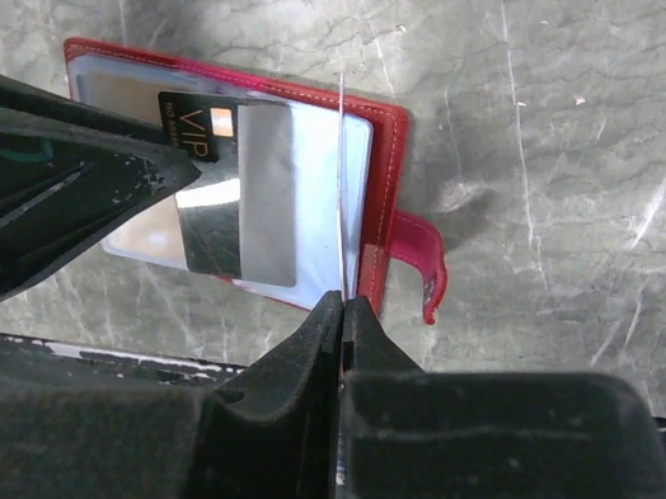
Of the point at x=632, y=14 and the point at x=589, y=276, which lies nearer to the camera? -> point at x=632, y=14
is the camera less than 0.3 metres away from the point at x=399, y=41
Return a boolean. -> true
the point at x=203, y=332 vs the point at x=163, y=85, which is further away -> point at x=203, y=332
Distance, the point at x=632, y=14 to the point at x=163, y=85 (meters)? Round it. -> 0.17
